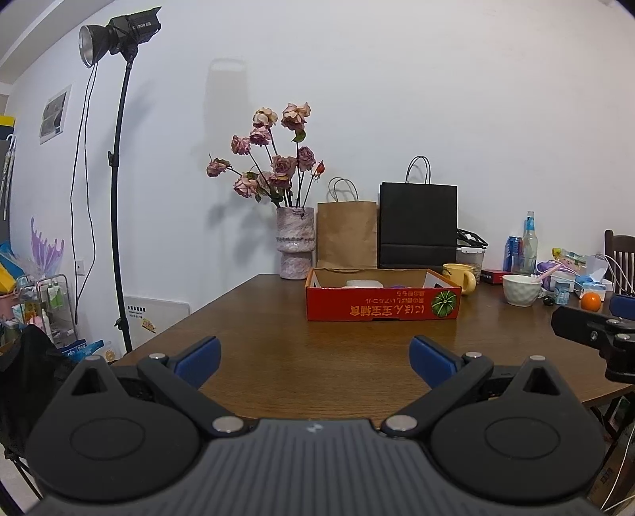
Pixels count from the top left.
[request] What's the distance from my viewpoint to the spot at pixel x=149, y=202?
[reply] 116.6 cm
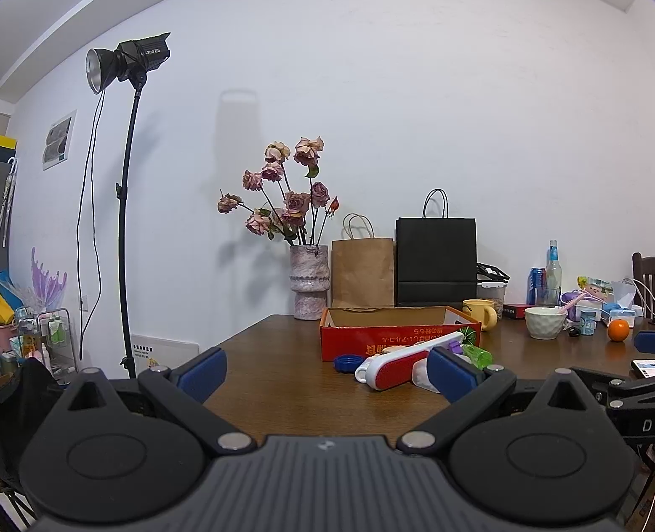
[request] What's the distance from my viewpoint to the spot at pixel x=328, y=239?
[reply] 109.4 cm
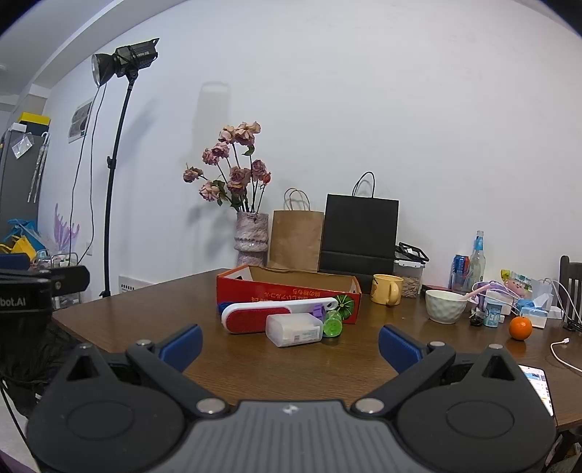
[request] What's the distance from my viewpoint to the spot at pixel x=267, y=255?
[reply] 107.8 cm
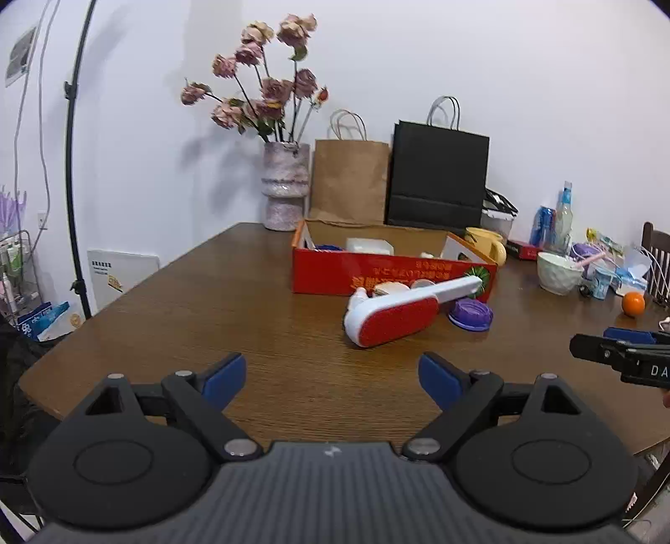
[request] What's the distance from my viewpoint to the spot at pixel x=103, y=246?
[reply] 103.6 cm
